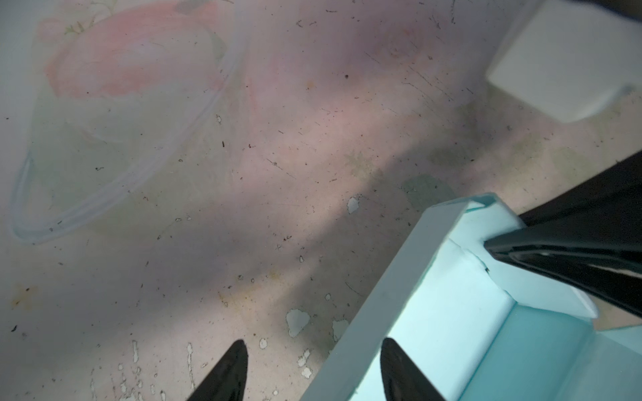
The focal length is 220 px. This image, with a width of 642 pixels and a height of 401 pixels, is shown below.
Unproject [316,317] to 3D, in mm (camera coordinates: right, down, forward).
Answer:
(3, 75, 184)

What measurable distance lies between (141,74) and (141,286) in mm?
179

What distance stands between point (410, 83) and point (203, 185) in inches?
7.88

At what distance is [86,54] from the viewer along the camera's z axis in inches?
8.26

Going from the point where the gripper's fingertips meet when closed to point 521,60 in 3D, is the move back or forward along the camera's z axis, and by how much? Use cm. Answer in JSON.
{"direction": "back", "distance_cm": 3.7}

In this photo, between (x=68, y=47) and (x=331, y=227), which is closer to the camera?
(x=331, y=227)

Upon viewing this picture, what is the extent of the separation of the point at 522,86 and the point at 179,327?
24.0 cm

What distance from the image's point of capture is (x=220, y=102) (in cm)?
20.2

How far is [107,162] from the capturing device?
201mm

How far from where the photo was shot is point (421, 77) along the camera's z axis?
0.650 feet

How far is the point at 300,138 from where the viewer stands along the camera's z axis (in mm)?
197

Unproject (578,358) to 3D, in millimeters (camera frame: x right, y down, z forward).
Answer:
(148, 72, 124)

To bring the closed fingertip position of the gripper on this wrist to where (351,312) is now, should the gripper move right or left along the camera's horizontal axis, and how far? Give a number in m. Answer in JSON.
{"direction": "right", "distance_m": 0.033}

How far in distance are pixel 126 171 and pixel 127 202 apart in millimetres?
26

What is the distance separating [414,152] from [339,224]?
8.6 cm

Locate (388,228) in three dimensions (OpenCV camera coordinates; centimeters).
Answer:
(6.4, 0.8, 18.8)

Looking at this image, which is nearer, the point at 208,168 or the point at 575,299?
the point at 575,299

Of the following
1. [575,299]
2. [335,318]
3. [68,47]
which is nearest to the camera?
[575,299]

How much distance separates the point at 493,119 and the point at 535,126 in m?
0.035

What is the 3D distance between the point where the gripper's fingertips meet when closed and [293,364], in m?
0.106

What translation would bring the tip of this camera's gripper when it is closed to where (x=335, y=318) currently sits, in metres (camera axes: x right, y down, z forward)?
(0.019, 0.025, 0.089)

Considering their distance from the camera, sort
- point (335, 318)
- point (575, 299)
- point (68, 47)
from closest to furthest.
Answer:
point (575, 299) → point (335, 318) → point (68, 47)

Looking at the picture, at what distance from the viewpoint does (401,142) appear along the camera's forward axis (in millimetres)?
194

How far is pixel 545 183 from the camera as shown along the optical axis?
18.8 cm

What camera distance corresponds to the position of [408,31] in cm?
20.2

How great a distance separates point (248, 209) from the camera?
193 millimetres
